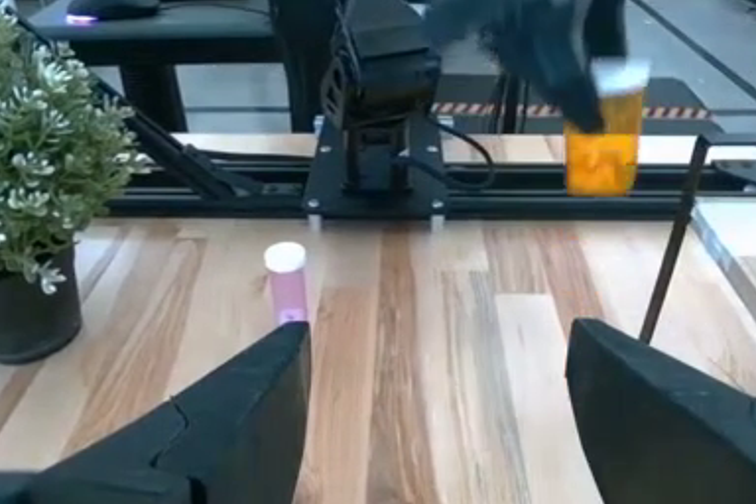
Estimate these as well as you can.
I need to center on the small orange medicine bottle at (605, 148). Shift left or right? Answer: The answer is right.
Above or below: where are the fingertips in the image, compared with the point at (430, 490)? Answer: In the image, the fingertips are above the point at (430, 490).
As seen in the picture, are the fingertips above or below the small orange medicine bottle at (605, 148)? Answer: The fingertips appear below the small orange medicine bottle at (605, 148) in the picture.
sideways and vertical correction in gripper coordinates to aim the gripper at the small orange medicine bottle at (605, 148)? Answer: Move the gripper 0.115 meters right and 0.023 meters down.
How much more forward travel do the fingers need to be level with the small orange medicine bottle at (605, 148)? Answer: Estimated 0.261 meters.
